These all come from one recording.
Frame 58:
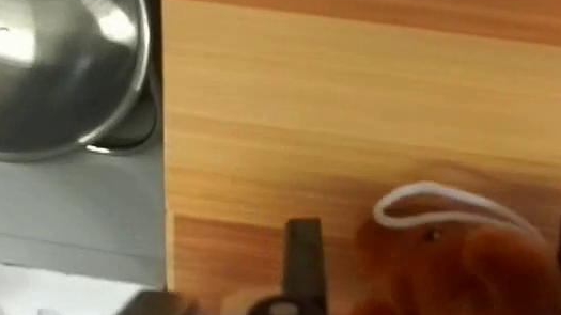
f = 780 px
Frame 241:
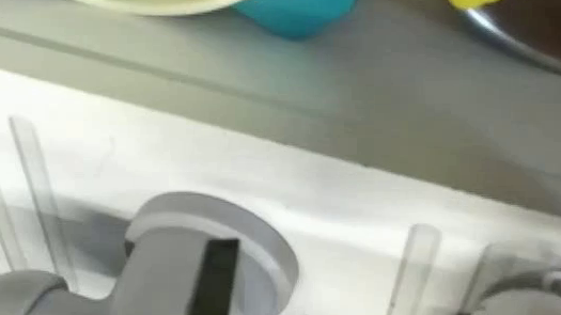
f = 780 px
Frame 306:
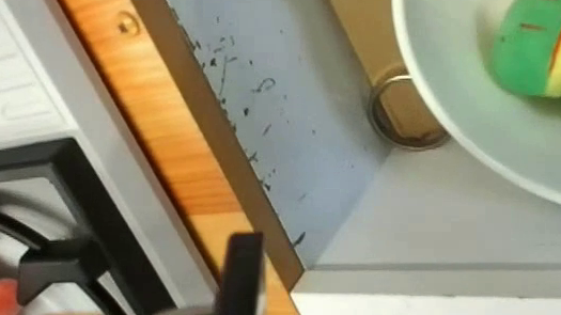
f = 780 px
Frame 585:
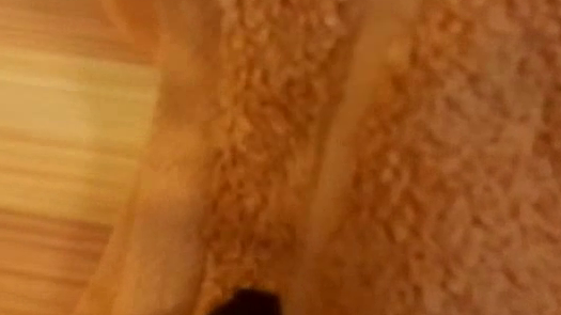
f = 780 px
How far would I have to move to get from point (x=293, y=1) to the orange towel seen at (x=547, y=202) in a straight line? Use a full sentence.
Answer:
Measured point to point, point (x=293, y=1) and the orange towel seen at (x=547, y=202) are 4.7 centimeters apart.
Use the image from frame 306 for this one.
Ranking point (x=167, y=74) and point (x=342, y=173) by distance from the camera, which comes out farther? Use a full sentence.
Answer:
Given point (x=167, y=74) and point (x=342, y=173), the farther one from the lens is point (x=342, y=173).
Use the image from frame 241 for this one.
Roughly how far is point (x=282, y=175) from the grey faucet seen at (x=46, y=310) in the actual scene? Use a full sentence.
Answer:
The distance from point (x=282, y=175) to the grey faucet seen at (x=46, y=310) is 6.8 centimeters.
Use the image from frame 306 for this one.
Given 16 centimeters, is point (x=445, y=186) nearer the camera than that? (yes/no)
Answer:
No
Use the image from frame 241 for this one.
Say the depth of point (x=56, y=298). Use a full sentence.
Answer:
The range from the camera to point (x=56, y=298) is 20.2 centimeters.
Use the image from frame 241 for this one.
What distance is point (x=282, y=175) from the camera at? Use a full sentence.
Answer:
From the lens, point (x=282, y=175) is about 19.6 centimeters away.
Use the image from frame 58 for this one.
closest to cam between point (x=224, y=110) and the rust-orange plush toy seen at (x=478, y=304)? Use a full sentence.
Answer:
Point (x=224, y=110) and the rust-orange plush toy seen at (x=478, y=304) differ in depth, and the closer of them is the rust-orange plush toy seen at (x=478, y=304).
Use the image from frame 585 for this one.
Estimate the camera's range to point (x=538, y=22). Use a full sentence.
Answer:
Point (x=538, y=22) has a depth from the camera of 10.6 centimeters.
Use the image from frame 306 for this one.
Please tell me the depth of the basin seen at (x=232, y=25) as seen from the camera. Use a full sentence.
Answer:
Judging by eye, the basin seen at (x=232, y=25) is 25.5 centimeters from the camera.
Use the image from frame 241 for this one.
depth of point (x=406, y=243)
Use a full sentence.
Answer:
Point (x=406, y=243) appears at a camera distance of 19.7 centimeters.
